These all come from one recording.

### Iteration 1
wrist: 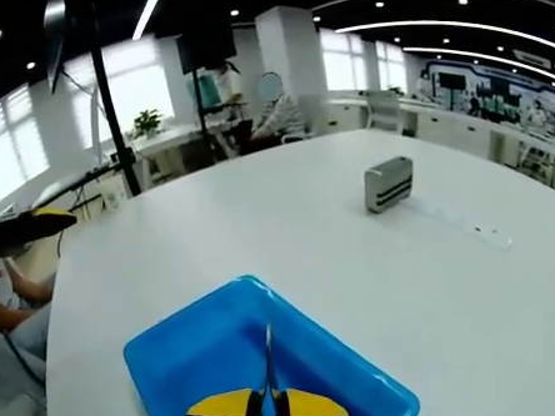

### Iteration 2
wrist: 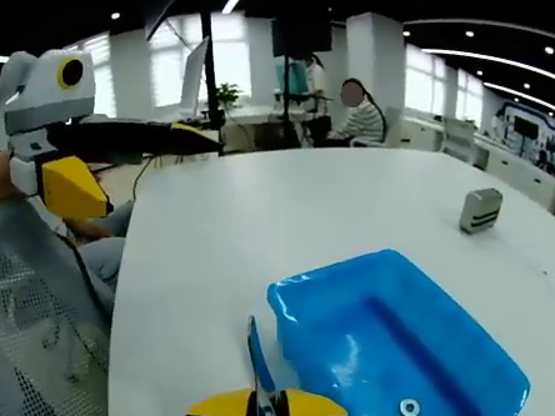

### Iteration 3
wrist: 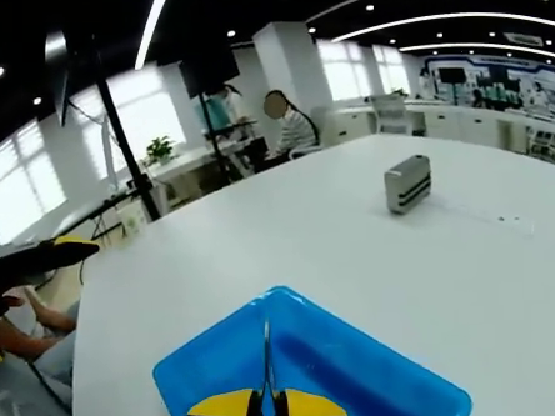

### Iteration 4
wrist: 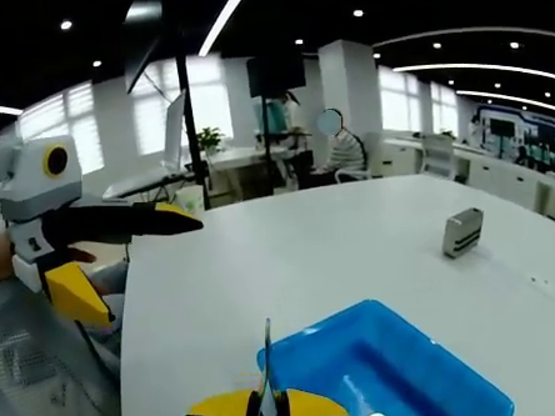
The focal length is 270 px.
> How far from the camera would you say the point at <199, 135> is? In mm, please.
Looks like 2963 mm.
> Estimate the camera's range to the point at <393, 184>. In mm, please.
Estimated at 876 mm.
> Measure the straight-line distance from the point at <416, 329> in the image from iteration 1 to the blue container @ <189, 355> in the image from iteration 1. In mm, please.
Roughly 201 mm in a straight line.
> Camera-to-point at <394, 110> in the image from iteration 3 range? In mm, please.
Roughly 2471 mm from the viewpoint.
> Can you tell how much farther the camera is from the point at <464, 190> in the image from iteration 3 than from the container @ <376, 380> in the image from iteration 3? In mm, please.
It's 278 mm deeper.
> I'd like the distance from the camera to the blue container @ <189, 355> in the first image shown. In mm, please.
Somewhere near 183 mm.
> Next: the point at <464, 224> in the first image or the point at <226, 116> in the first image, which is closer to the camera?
The point at <464, 224> in the first image is nearer.
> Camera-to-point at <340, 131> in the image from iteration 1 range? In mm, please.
Close to 3199 mm.
